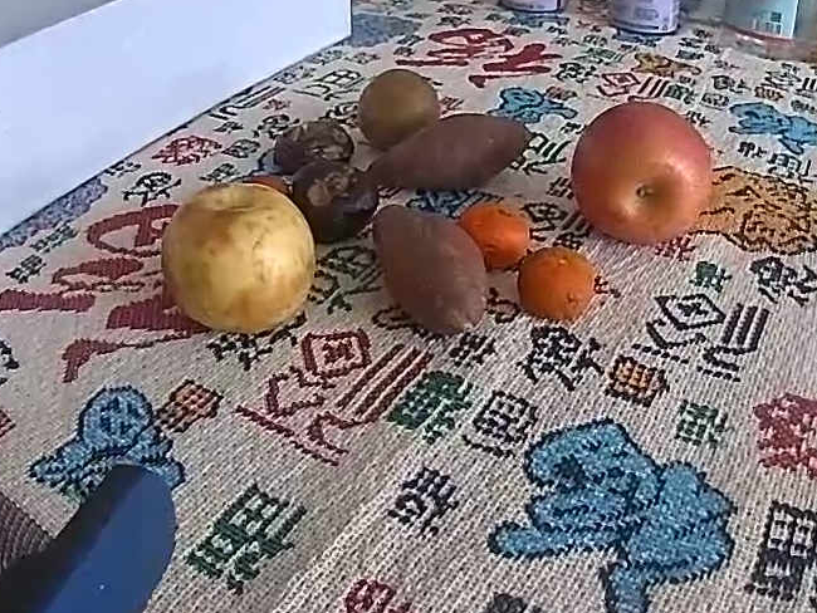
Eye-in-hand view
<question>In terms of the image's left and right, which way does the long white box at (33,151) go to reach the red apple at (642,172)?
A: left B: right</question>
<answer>B</answer>
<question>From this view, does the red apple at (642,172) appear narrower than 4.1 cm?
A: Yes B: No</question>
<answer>B</answer>
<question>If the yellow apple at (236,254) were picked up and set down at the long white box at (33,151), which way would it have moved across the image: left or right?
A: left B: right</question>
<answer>A</answer>
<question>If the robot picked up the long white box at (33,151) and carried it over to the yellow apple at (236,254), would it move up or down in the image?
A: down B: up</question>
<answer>A</answer>
